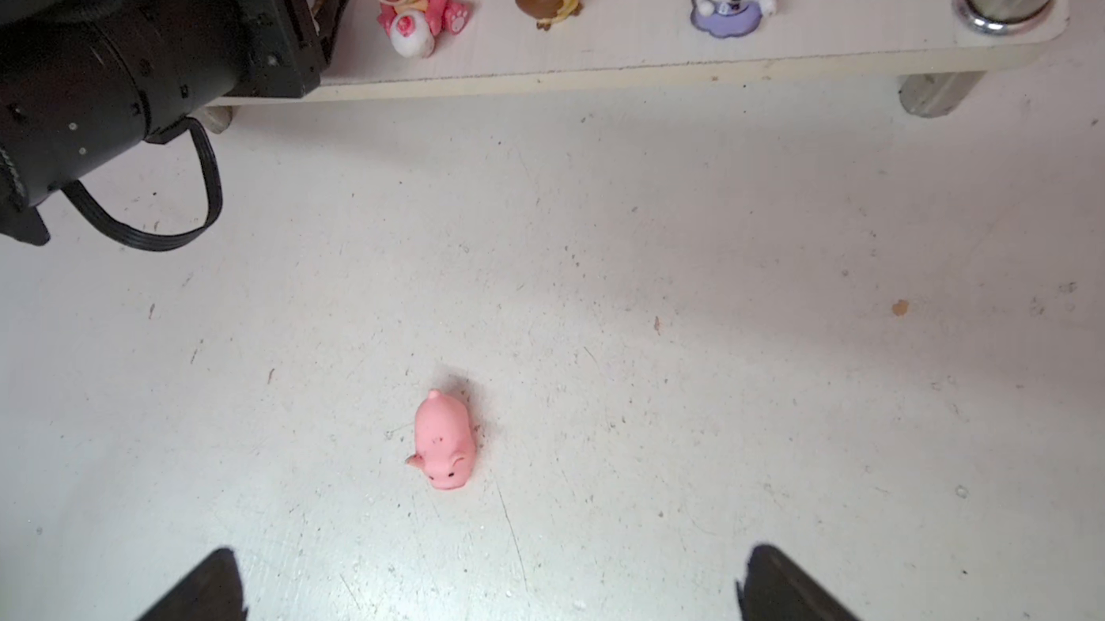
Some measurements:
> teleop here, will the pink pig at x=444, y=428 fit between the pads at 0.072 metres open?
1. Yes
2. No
1.
